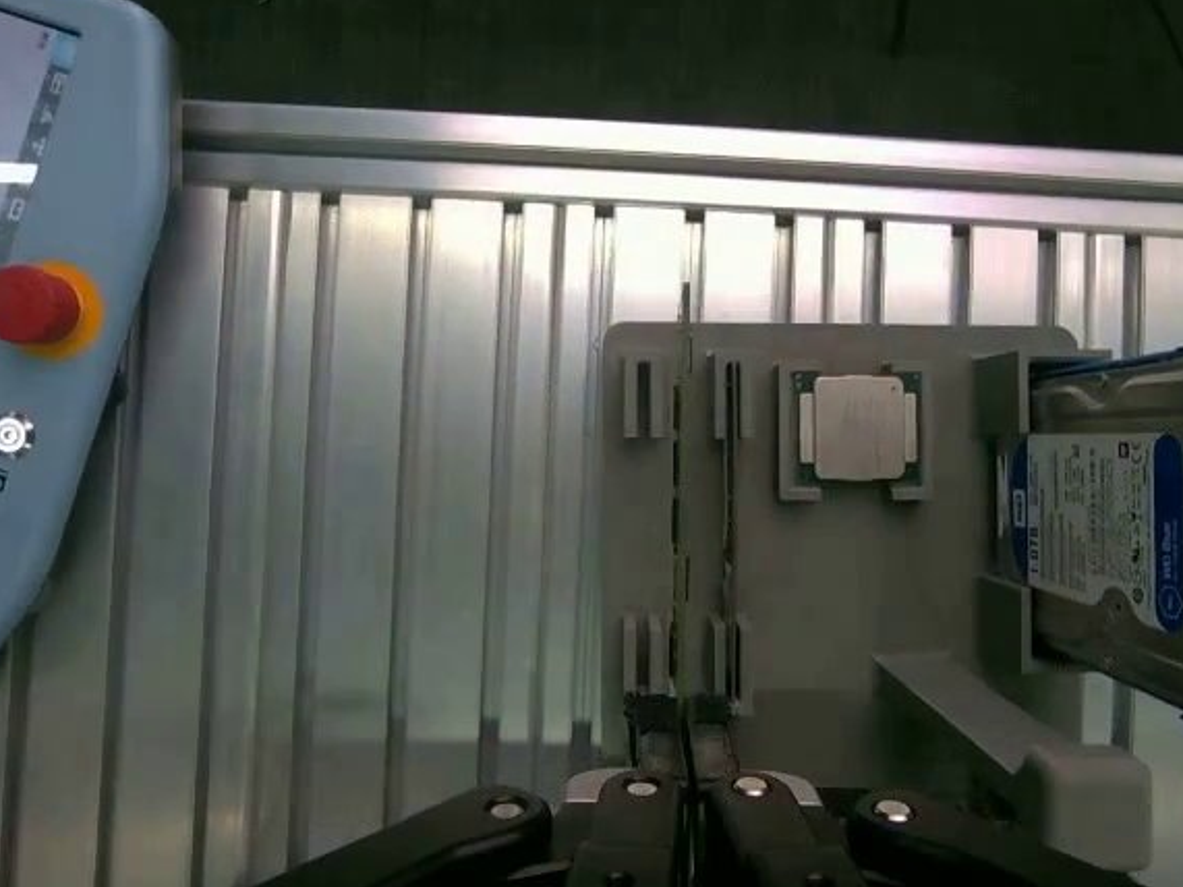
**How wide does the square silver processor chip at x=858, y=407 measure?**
1.5 in.

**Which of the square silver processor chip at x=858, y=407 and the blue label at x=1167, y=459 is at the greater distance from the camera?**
The square silver processor chip.

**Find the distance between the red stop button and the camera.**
11.4 in.

